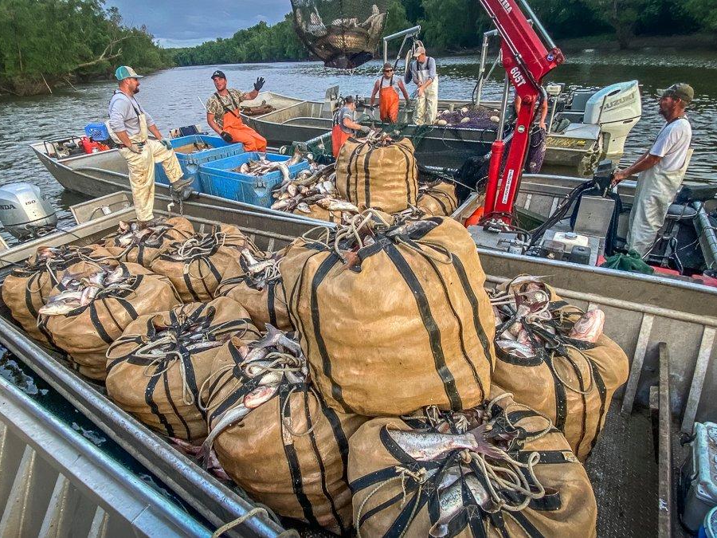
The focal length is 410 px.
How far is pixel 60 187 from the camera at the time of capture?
385 inches

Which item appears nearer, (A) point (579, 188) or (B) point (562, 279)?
(B) point (562, 279)

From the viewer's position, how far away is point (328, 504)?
206cm

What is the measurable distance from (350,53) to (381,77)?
2.53 meters

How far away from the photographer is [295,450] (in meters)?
1.93

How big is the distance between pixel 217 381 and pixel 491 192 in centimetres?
366

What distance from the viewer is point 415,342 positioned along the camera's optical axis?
1740 mm

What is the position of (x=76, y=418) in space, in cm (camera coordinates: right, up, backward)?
(-248, -132, -342)

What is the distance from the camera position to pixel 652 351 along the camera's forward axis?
2.97 meters

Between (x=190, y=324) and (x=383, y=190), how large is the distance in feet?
8.91

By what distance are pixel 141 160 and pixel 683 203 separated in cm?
635

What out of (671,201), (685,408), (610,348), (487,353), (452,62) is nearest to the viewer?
(487,353)

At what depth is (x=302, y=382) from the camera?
208cm

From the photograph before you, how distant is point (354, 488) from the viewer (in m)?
1.70

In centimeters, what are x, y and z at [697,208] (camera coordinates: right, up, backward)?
(358, 64, -457)

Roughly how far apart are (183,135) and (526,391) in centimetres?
922

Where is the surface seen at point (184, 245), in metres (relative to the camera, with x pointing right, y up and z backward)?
(-1.79, 0.25, -4.07)

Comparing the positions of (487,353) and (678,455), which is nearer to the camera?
(487,353)

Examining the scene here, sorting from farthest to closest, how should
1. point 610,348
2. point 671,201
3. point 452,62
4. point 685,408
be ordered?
1. point 452,62
2. point 671,201
3. point 685,408
4. point 610,348

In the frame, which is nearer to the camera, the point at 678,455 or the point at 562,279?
the point at 678,455

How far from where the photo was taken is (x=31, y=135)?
15.8m

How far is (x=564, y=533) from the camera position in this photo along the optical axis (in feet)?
4.77

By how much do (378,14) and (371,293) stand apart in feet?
19.0
